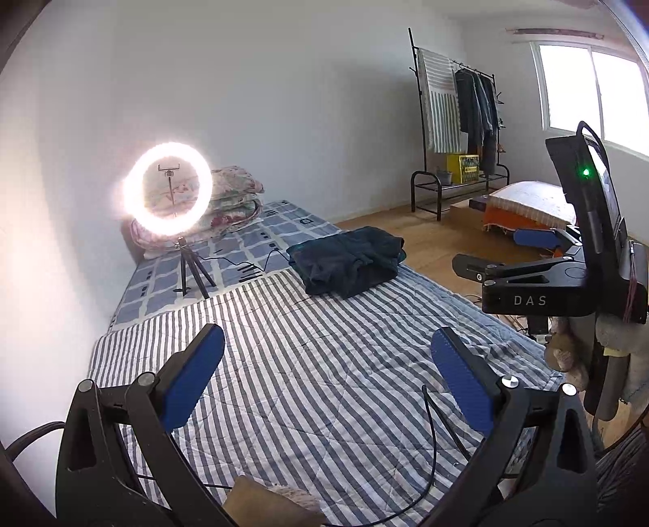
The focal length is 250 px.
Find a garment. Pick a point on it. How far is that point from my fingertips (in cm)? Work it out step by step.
Where the fingertips would meet: at (325, 325), depth ~ 13.1 cm
Garment: at (345, 264), depth ~ 70.5 cm
Ahead = object depth - fingertip depth = 70.5 - 13.1 = 57.4 cm
Right of the fingertips ~ 5.6 cm
Down from the fingertips ~ -2.2 cm
Total distance = sqrt(ahead**2 + right**2 + down**2) = sqrt(57.4**2 + 5.6**2 + (-2.2)**2) = 57.7 cm
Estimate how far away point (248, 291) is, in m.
0.779
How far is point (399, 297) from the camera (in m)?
0.628
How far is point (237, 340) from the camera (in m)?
0.575
